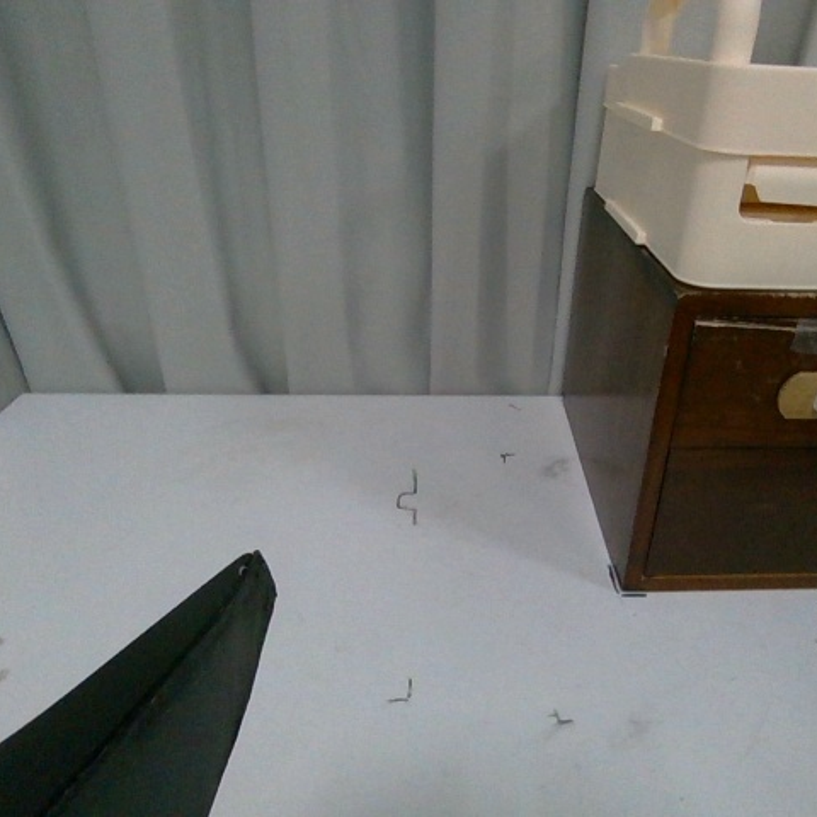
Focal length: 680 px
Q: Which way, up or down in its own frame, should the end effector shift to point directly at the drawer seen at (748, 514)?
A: down
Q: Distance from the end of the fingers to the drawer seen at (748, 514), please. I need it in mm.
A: 354mm
